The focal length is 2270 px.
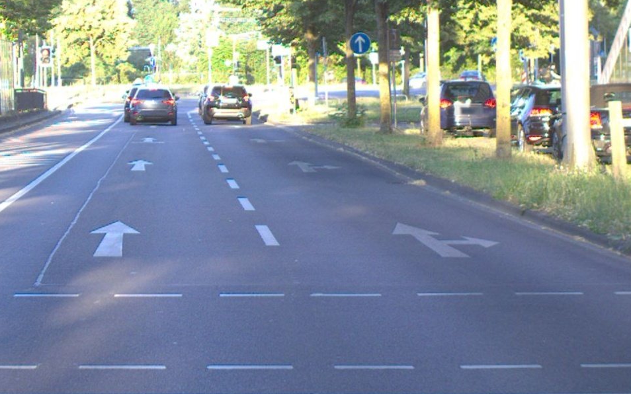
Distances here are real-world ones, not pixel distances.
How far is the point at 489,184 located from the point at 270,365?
1899cm

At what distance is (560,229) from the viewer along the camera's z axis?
23515 mm

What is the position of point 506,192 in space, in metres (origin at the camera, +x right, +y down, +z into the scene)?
(2.40, -0.06, 28.68)

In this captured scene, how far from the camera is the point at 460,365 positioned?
40.1ft

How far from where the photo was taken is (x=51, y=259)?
18917 millimetres

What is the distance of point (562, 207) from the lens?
82.2 feet

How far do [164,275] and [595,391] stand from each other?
21.6 feet

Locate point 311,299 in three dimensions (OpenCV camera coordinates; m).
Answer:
(-0.03, 0.70, 15.73)

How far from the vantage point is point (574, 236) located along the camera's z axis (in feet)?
72.9

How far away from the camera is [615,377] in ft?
38.4

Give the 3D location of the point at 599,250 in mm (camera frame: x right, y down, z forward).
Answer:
(2509, 470, 20271)

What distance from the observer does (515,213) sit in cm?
2619

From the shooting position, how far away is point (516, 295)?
15936 millimetres

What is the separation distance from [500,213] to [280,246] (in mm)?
6342

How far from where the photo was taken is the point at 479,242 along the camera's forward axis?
70.4 ft

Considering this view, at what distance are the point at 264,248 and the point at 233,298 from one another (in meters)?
4.35
